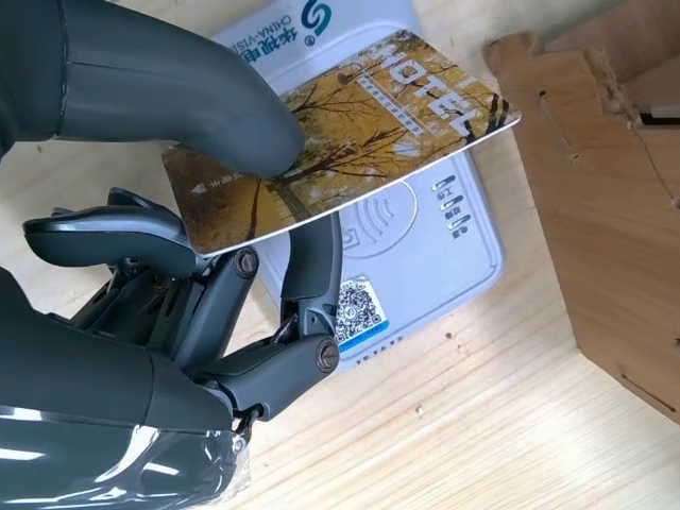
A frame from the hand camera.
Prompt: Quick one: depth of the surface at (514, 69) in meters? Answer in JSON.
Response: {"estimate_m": 0.169}

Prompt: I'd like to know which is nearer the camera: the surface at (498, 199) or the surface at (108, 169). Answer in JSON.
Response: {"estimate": "surface at (108, 169)"}

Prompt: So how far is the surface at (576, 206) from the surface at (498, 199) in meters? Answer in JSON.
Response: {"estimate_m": 0.031}

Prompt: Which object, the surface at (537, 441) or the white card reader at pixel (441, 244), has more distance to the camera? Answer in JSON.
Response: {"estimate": "surface at (537, 441)"}

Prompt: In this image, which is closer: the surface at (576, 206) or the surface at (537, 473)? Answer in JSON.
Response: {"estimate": "surface at (576, 206)"}

